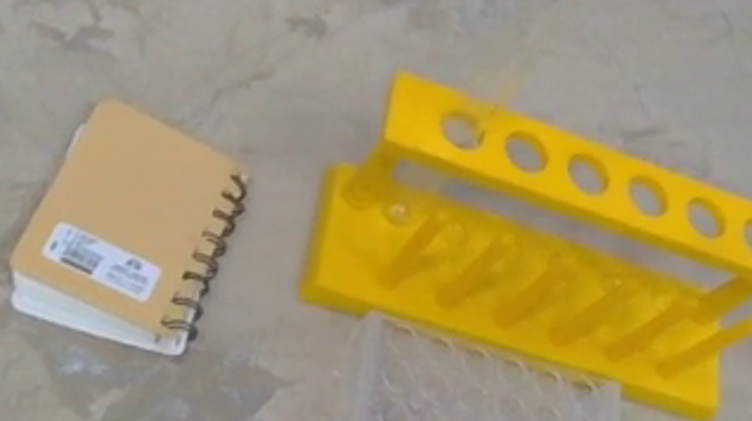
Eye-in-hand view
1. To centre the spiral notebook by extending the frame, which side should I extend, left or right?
left
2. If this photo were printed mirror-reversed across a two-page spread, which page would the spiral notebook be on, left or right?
right
